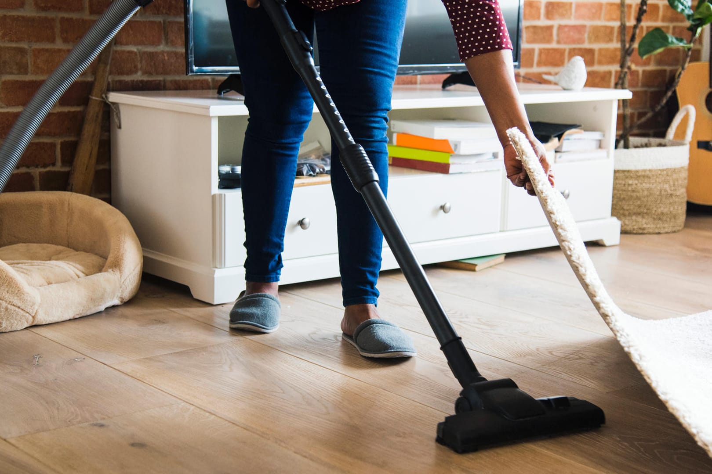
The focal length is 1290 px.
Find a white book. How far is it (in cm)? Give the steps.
Position in the image: (444, 128)
Endpoints: (390, 126), (495, 131)
Size in pixels = sqrt((495 - 390)**2 + (131 - 126)**2) = 105 px
Actual size ~ 30.0 cm
Distance = focal length * actual size / size in pixels = 1290 * 30.0 / 105 = 368.6 cm
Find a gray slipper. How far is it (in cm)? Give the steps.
Position in the image: (381, 339)
Endpoints: (342, 333), (414, 347)
Size in pixels = sqrt((414 - 342)**2 + (347 - 333)**2) = 73 px
Actual size ~ 16.1 cm
Distance = focal length * actual size / size in pixels = 1290 * 16.1 / 73 = 284.5 cm
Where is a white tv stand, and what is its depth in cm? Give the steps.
Position in the image: (215, 220)
Endpoints: (112, 192), (610, 181)
Size in pixels = sqrt((610 - 112)**2 + (192 - 181)**2) = 498 px
Actual size ~ 133.2 cm
Distance = focal length * actual size / size in pixels = 1290 * 133.2 / 498 = 345.0 cm
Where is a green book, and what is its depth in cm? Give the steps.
Position in the image: (435, 155)
Endpoints: (388, 151), (492, 158)
Size in pixels = sqrt((492 - 388)**2 + (158 - 151)**2) = 104 px
Actual size ~ 29.7 cm
Distance = focal length * actual size / size in pixels = 1290 * 29.7 / 104 = 368.4 cm
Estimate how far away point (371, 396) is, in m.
2.623
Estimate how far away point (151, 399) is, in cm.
258.6
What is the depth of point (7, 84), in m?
3.376
